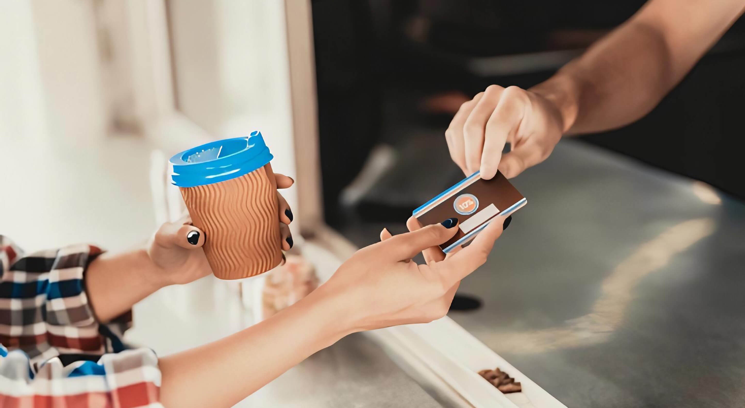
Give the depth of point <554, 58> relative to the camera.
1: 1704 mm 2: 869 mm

2

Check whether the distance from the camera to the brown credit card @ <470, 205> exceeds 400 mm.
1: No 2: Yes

2

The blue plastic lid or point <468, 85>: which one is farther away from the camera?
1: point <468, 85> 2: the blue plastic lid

1

